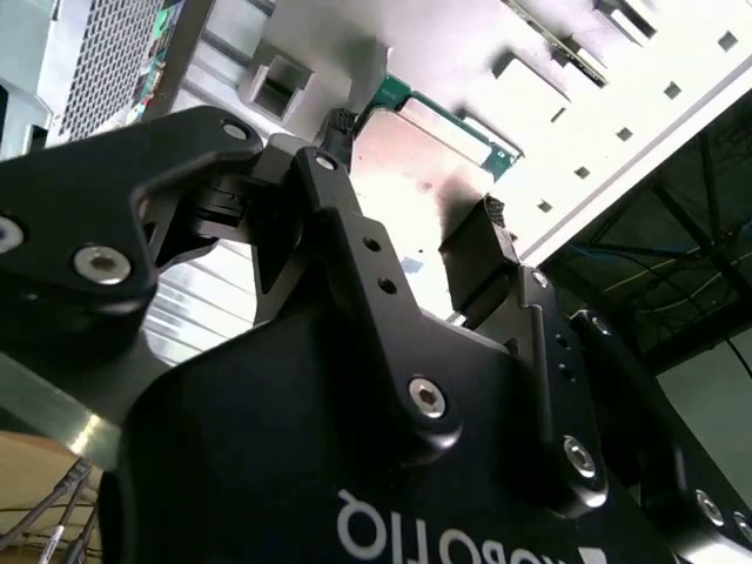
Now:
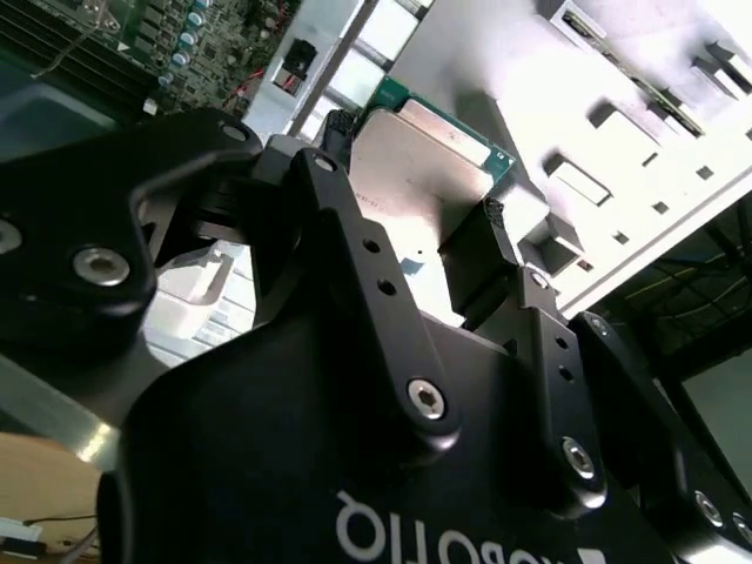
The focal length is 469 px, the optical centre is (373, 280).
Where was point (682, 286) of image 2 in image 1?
[659, 279]
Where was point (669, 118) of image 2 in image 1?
[569, 65]
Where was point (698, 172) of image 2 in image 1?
[618, 134]
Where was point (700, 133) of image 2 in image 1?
[604, 82]
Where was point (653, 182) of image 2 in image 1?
[571, 143]
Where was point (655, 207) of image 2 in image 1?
[577, 172]
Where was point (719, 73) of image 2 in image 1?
[616, 14]
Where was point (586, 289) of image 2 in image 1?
hidden
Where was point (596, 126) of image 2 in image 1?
[497, 77]
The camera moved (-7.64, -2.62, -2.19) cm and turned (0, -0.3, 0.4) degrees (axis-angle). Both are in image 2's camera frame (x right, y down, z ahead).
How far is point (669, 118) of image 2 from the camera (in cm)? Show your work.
Same point in image 1: (569, 65)
Lens distortion: small
Without the rotation = (569, 65) rotated by (0, 0.3, -0.4) degrees = (570, 63)
Parallax in x = 570 - 669 = -99 px
Pixels from centre = 570 - 373 = 197 px
Depth = (focal length × move right - pixels from centre × move ahead) / parallax = (469 × (-7.64) - 197 × (-2.19)) / (-99) = (-3583.16 - (-431.43)) / (-99) = -3151.73 / (-99) = 31.8 cm
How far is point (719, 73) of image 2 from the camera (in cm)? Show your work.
Same point in image 1: (616, 14)
Lens distortion: small
Without the rotation = (616, 14) rotated by (0, 0.3, -0.4) degrees = (617, 12)
Parallax in x = 617 - 719 = -102 px
Pixels from centre = 617 - 373 = 244 px
Depth = (focal length × move right - pixels from centre × move ahead) / parallax = (469 × (-7.64) - 244 × (-2.19)) / (-102) = (-3583.16 - (-534.36)) / (-102) = -3048.8 / (-102) = 29.9 cm
